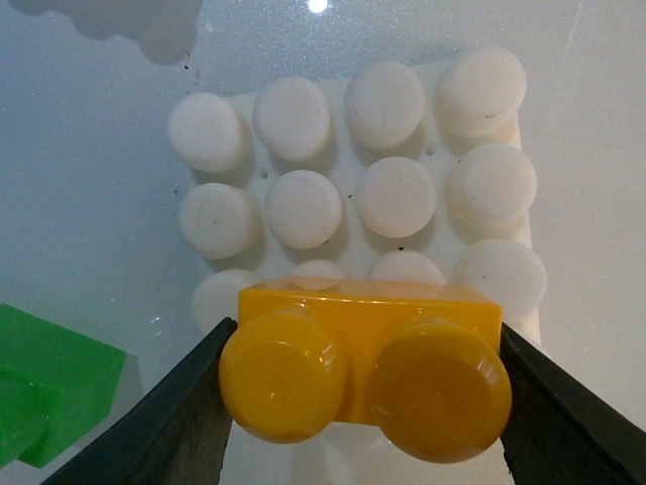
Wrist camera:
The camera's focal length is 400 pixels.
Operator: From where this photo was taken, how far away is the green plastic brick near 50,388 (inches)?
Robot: about 5.3 inches
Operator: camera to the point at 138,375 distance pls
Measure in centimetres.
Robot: about 17.3 centimetres
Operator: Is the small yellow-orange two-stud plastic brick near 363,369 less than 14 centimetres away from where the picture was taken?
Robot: yep
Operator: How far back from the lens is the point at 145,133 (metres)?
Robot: about 0.168 metres
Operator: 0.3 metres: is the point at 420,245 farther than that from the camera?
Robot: nope
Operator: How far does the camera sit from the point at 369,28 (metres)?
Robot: about 0.155 metres
